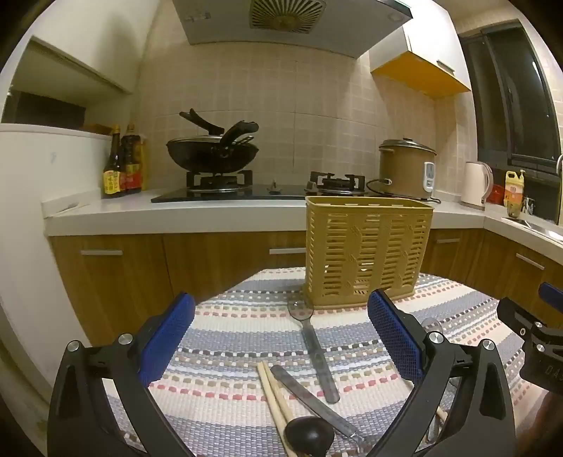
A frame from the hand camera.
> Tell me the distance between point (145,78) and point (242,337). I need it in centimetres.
~119.3 centimetres
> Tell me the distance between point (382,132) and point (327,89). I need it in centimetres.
~37.8 centimetres
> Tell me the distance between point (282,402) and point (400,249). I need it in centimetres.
~23.6 centimetres
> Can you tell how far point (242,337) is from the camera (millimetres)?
~240 millimetres
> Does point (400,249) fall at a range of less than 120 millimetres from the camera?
No
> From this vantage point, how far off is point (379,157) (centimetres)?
~102.8 centimetres
